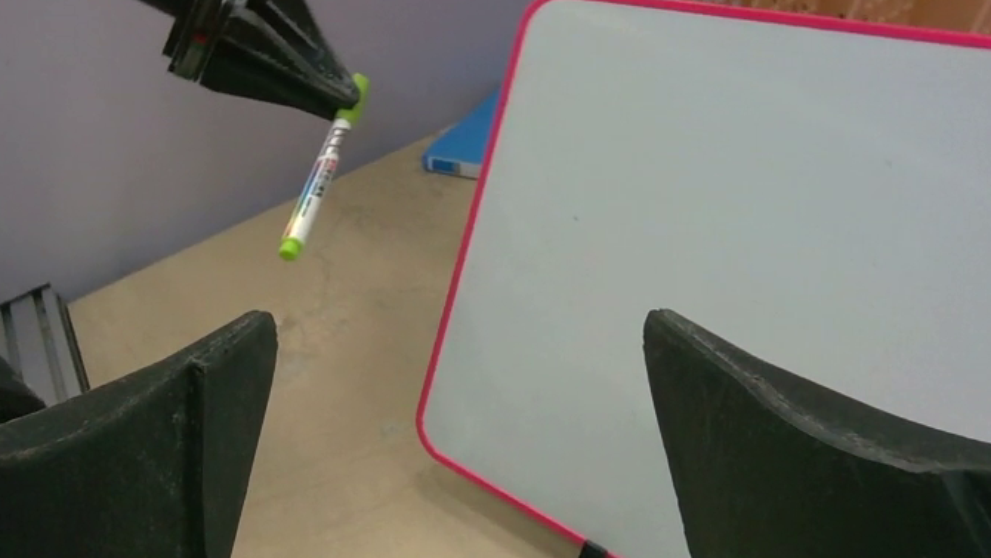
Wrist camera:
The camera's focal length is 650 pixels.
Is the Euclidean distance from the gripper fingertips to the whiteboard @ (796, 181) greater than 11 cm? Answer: yep
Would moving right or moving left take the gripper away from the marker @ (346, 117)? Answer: right
